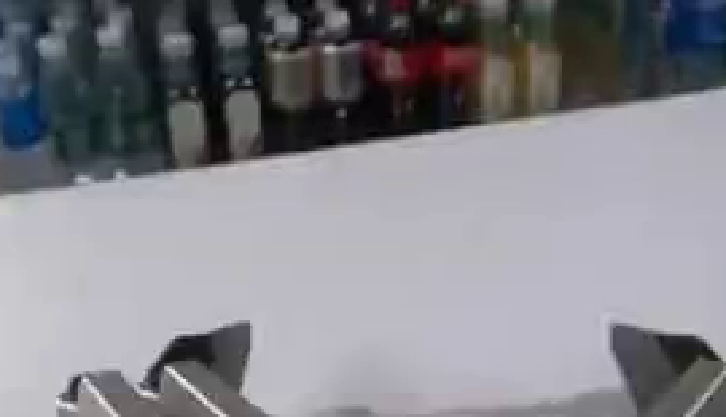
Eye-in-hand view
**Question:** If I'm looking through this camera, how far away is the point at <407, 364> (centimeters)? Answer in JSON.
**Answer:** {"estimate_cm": 28.8}

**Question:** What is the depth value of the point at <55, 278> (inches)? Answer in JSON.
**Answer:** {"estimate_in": 13.3}

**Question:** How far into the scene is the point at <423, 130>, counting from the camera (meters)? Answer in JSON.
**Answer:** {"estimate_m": 1.264}

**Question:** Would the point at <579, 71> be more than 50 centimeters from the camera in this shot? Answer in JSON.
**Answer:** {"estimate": true}

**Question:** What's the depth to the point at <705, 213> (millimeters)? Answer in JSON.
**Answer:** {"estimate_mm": 351}

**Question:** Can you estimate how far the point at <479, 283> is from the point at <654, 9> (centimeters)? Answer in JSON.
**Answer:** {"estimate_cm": 92.9}

